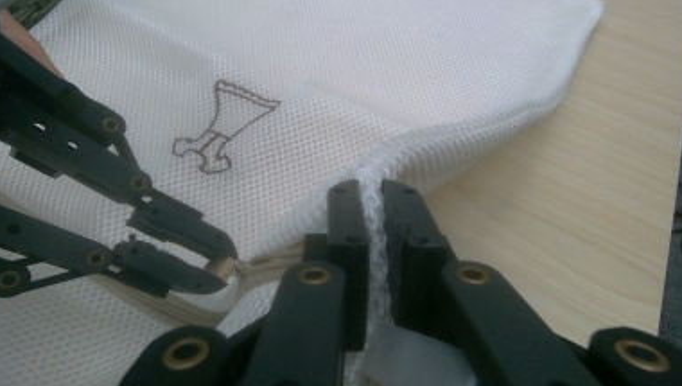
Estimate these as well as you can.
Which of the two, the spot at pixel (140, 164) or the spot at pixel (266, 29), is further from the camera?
spot at pixel (266, 29)
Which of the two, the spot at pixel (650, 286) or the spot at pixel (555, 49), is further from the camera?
spot at pixel (555, 49)
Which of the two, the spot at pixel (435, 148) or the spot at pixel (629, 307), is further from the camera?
spot at pixel (629, 307)
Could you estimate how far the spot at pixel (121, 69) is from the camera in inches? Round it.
11
